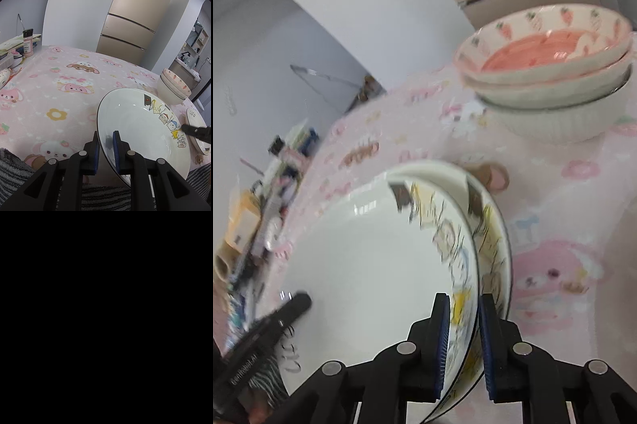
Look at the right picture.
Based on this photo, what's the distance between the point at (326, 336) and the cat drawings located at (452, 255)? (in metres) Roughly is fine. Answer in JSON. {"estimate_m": 0.14}
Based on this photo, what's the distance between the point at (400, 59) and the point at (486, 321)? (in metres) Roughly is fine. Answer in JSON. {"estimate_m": 1.76}
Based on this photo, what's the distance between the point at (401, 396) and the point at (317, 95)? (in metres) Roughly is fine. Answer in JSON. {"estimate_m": 3.13}
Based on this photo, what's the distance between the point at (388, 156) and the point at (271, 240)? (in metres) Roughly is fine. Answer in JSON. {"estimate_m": 0.29}
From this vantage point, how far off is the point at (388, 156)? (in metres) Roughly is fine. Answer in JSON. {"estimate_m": 0.30}
